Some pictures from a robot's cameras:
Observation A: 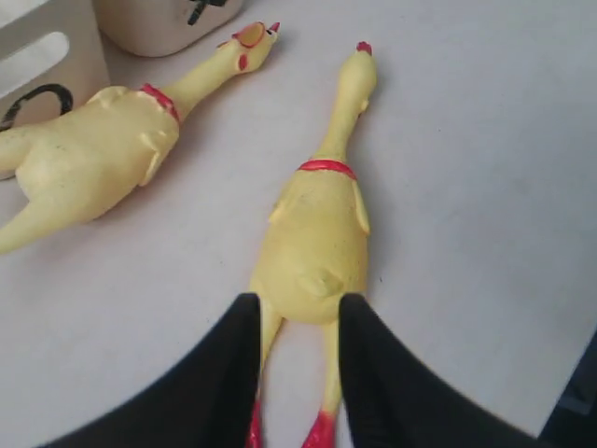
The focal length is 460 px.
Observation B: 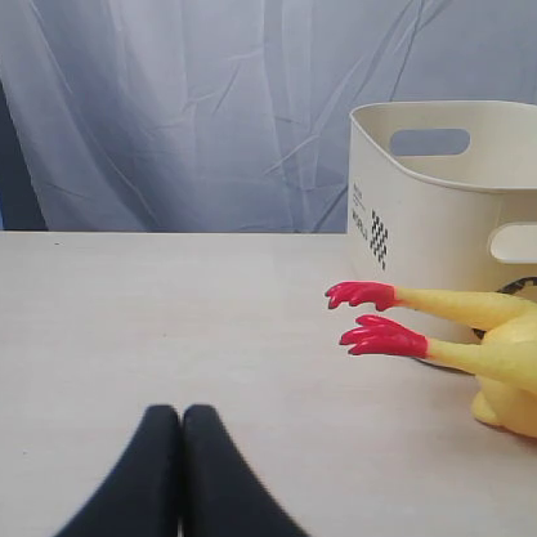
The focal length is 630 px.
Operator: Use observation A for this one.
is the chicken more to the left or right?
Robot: Left.
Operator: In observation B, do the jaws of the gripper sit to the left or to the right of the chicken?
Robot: Left.
